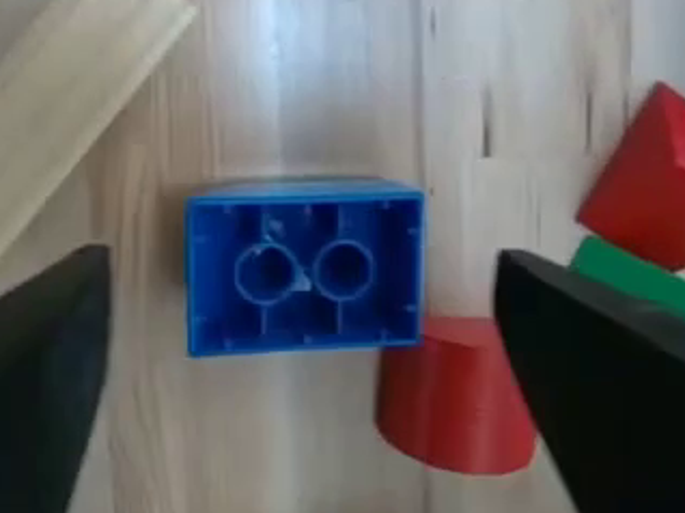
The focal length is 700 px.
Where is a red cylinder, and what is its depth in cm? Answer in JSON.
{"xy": [455, 393], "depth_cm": 15.1}
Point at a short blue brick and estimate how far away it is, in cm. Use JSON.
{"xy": [304, 266], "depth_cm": 14.0}
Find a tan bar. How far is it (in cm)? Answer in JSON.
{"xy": [29, 117], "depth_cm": 13.7}
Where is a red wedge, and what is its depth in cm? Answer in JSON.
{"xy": [670, 182], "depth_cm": 15.5}
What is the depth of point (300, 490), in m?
0.169
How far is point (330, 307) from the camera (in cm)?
14.2
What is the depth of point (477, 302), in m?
0.170
